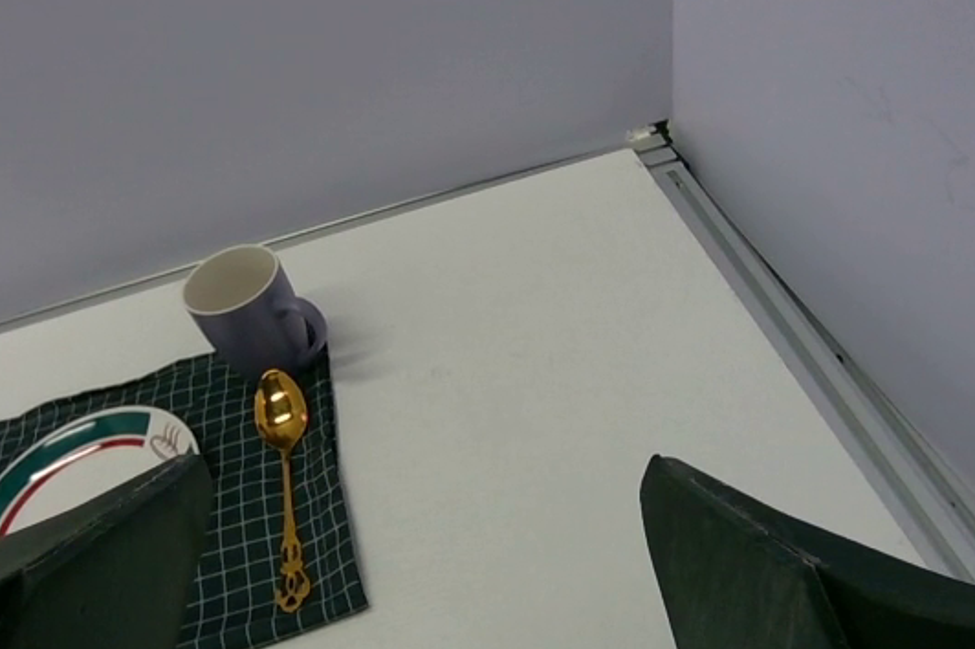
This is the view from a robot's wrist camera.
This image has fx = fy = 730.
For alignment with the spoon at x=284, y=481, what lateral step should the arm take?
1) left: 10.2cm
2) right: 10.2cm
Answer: 1) left: 10.2cm
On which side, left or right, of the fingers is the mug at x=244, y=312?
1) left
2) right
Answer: 1) left
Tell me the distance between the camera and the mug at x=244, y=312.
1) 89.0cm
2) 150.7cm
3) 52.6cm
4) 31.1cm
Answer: 3) 52.6cm
